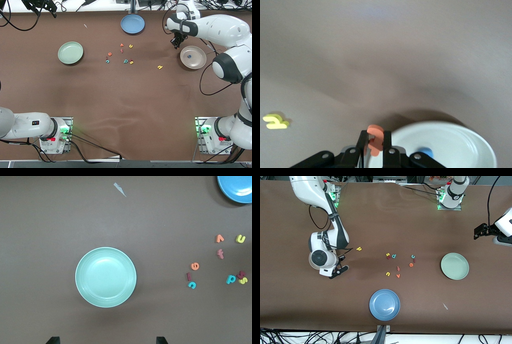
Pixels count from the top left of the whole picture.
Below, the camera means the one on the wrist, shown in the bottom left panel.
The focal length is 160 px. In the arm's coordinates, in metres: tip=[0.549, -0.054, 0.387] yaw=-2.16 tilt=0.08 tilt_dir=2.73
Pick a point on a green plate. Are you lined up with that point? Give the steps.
Green plate: at (106, 277)
Where the gripper would land: (114, 278)
Error right in the image ≈ -0.027 m
Error up in the image ≈ 0.003 m
Image right, in the arm's axes = (cos(yaw), sin(yaw)) = (cos(-2.16), sin(-2.16)) = (-0.556, -0.831)
Image up, in the arm's axes = (-sin(yaw), cos(yaw)) = (0.831, -0.556)
Move = error right * image right + error up * image up = -0.027 * (-0.556, -0.831) + 0.003 * (0.831, -0.556) = (0.018, 0.021) m
Goal = tip + move = (0.549, -0.054) + (0.018, 0.021) = (0.567, -0.033) m
Distance to move = sqrt(0.018^2 + 0.021^2) = 0.028 m
Lined up (within 0.02 m)? 0.028 >= 0.02, so no
